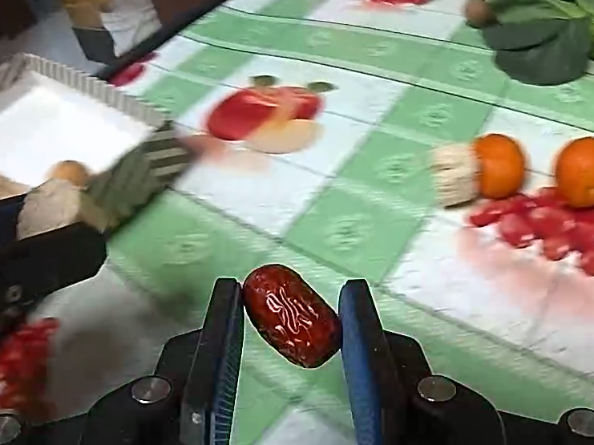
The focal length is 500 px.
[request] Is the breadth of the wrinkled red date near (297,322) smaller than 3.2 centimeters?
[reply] yes
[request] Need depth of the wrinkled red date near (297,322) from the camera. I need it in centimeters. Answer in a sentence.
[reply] The camera is separated from the wrinkled red date near (297,322) by 10.9 centimeters.
